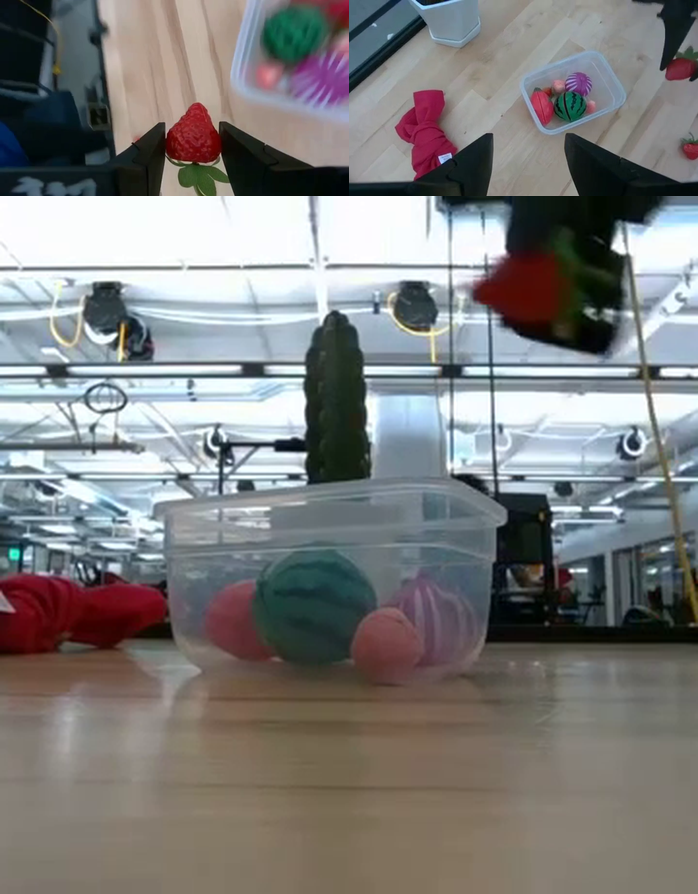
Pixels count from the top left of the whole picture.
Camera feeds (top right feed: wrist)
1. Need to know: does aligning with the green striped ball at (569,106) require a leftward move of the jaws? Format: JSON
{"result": false}
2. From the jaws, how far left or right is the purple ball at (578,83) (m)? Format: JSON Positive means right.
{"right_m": 0.123}
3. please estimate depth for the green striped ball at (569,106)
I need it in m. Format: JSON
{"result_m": 0.365}
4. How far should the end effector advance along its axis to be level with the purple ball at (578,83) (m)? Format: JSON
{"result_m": 0.297}
